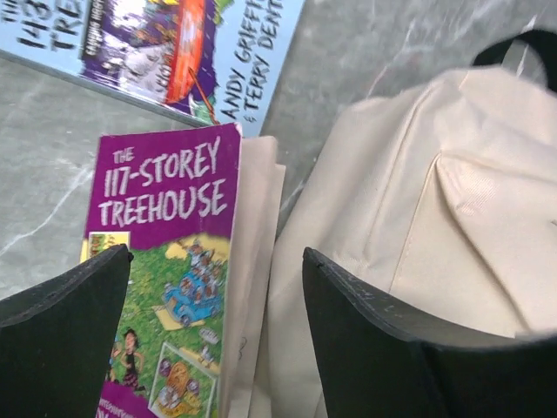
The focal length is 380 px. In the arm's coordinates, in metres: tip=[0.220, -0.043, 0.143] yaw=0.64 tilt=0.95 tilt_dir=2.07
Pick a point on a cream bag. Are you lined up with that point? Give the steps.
Cream bag: pixel (450, 196)
Going straight down, the gripper lands at: (189, 242)
Gap right in the image: about 0.147 m
Gap up in the image: about 0.032 m
Image right, in the arm's axes = (cos(yaw), sin(yaw)) = (cos(0.64), sin(0.64)) = (0.802, 0.597)
Image up, in the arm's axes = (-sin(yaw), cos(yaw)) = (-0.597, 0.802)
Move = gap right * image right + gap up * image up = 0.147 * (0.802, 0.597) + 0.032 * (-0.597, 0.802) = (0.099, 0.113) m
New position = tip + move = (0.220, -0.043) + (0.099, 0.113) = (0.319, 0.070) m
Distance to move = sqrt(0.099^2 + 0.113^2) = 0.150 m
Lined up (within 0.02 m)? 0.150 >= 0.02, so no
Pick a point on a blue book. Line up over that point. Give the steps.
Blue book: pixel (181, 56)
Going straight down, the gripper lands at: (189, 242)
Gap right in the image: about -0.009 m
Gap up in the image: about 0.132 m
Image right, in the arm's axes = (cos(yaw), sin(yaw)) = (cos(0.64), sin(0.64)) = (0.802, 0.597)
Image up, in the arm's axes = (-sin(yaw), cos(yaw)) = (-0.597, 0.802)
Move = gap right * image right + gap up * image up = -0.009 * (0.802, 0.597) + 0.132 * (-0.597, 0.802) = (-0.086, 0.100) m
New position = tip + move = (0.220, -0.043) + (-0.086, 0.100) = (0.134, 0.057) m
Distance to move = sqrt((-0.086)^2 + 0.100^2) = 0.132 m
Lined up to begin with (within 0.02 m)? 0.132 >= 0.02, so no
